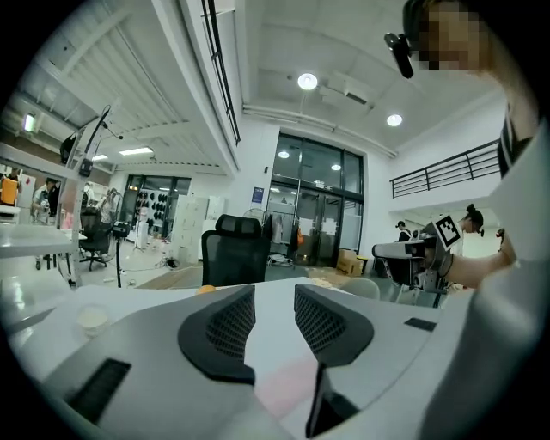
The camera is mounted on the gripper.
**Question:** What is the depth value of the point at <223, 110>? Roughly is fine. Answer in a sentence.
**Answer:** The estimated depth of the point at <223, 110> from the camera is 172cm.

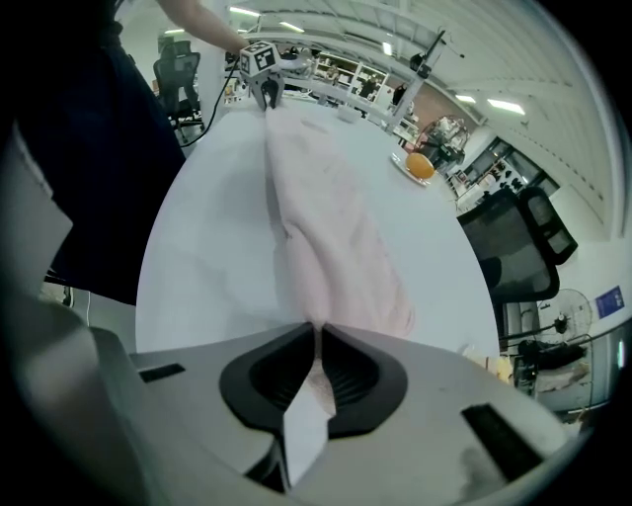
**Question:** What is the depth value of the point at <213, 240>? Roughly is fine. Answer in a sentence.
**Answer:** The estimated depth of the point at <213, 240> from the camera is 15cm.

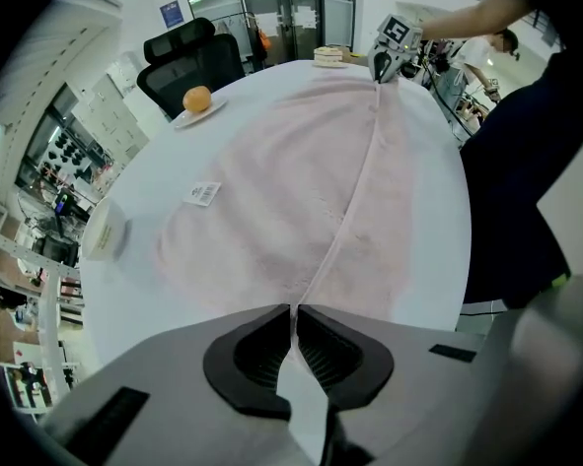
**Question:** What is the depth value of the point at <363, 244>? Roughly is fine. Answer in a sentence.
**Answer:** The estimated depth of the point at <363, 244> from the camera is 13cm.

